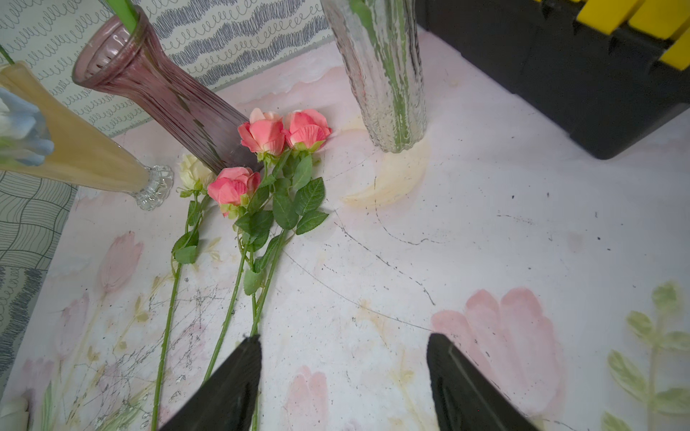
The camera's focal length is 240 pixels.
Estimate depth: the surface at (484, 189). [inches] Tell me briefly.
Roughly 11.0 inches.
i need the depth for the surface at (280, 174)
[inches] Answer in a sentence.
The surface at (280, 174) sits about 15.5 inches away.
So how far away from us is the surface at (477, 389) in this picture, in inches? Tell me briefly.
Roughly 2.6 inches.
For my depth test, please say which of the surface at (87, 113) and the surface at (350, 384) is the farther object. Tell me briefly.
Probably the surface at (87, 113).
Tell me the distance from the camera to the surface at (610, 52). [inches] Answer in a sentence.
The surface at (610, 52) sits about 6.6 inches away.
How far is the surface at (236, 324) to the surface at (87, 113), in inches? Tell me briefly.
Around 27.4 inches.
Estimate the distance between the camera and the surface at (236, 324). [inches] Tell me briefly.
Approximately 13.1 inches.
